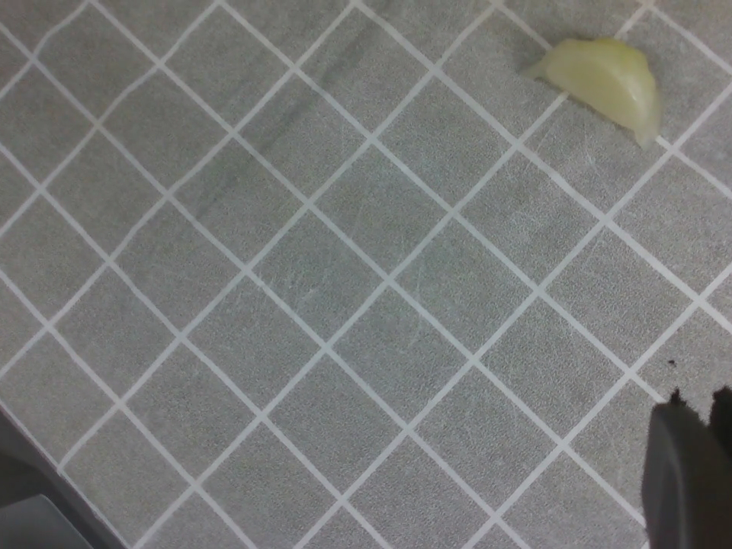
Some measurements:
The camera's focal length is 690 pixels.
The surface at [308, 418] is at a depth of 0.29 m.
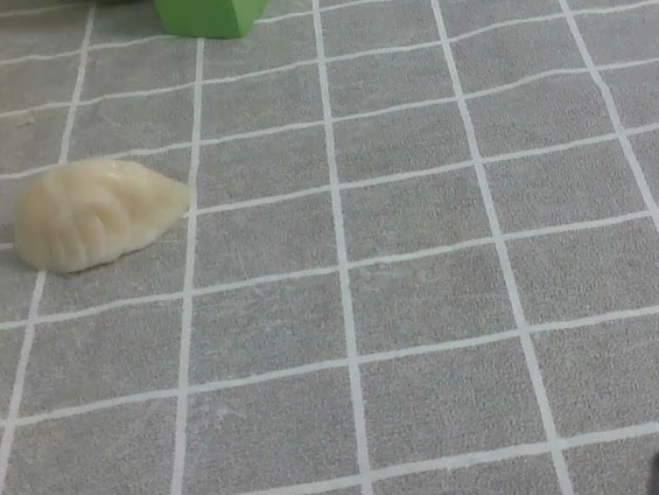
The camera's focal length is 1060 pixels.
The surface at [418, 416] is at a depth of 0.29 m.
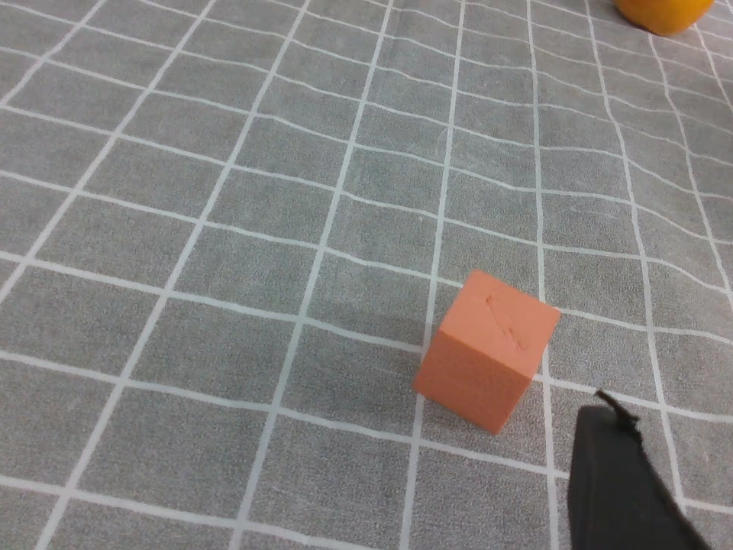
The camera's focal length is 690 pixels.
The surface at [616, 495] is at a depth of 0.09 m.
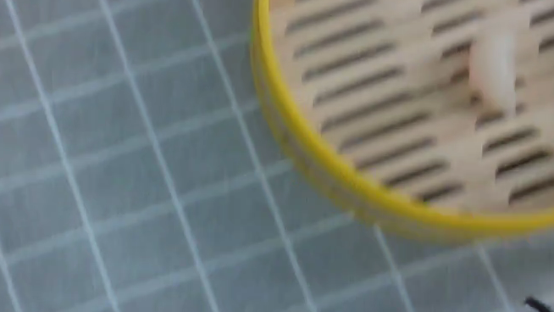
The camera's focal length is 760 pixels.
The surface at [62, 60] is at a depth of 0.41 m.
